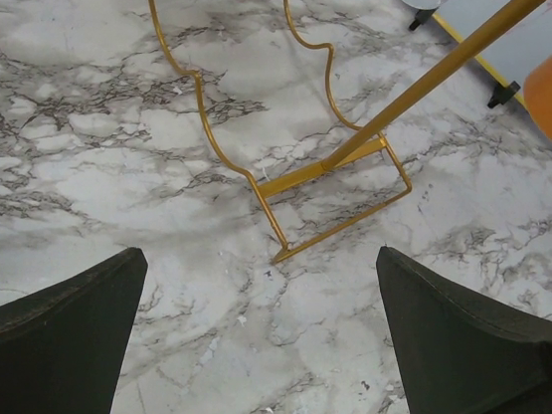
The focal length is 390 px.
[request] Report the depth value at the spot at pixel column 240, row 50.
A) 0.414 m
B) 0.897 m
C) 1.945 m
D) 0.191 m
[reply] A)
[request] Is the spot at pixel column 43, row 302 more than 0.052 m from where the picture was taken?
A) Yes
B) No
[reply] A)
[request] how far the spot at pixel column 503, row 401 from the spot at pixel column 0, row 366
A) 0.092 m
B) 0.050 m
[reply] A)
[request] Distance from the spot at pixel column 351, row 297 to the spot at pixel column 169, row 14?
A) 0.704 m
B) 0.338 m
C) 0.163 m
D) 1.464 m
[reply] B)
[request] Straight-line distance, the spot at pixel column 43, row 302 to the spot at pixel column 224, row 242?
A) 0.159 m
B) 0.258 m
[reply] B)
